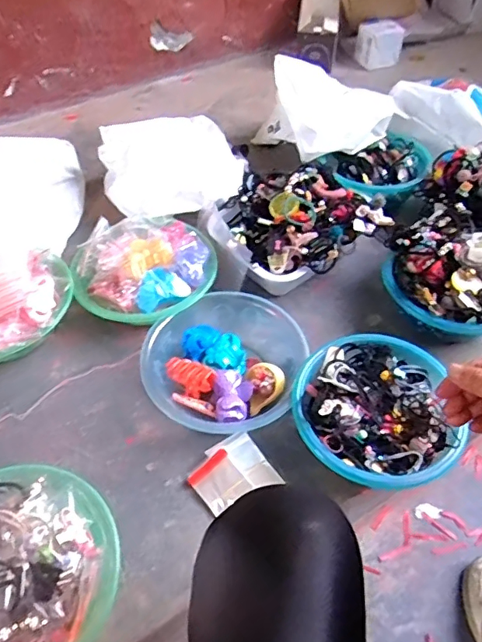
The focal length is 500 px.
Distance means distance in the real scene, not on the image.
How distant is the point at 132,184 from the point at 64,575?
2.382 feet

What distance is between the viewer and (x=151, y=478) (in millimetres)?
692

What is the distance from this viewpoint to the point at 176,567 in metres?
0.613

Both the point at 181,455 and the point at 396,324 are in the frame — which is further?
the point at 396,324

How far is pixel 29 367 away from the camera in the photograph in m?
0.797

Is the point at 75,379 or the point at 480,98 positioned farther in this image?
the point at 480,98

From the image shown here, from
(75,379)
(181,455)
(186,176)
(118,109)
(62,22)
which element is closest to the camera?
(181,455)

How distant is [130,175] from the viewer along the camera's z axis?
1.015 metres

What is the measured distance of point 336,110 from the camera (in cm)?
105.0

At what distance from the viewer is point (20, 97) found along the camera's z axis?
1276mm

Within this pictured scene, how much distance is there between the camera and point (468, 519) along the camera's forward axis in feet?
2.724

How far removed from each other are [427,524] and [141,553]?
1.542 ft

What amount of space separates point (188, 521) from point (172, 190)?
2.084ft

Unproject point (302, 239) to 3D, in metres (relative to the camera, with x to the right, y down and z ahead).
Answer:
(0.100, -0.135, 0.826)

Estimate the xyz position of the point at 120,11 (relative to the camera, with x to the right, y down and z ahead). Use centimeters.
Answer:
(-30.4, -78.0, 126.5)

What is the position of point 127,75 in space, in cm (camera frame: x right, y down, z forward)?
(-31.5, -68.1, 139.2)

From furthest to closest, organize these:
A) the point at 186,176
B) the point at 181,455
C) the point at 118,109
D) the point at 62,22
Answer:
the point at 118,109 > the point at 62,22 > the point at 186,176 > the point at 181,455

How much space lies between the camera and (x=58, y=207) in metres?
1.018

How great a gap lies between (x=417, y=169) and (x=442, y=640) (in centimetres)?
83.7

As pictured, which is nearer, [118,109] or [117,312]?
[117,312]

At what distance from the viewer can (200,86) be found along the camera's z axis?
1518 millimetres

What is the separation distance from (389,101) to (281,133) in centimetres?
24.1

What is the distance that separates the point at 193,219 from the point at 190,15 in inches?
30.63
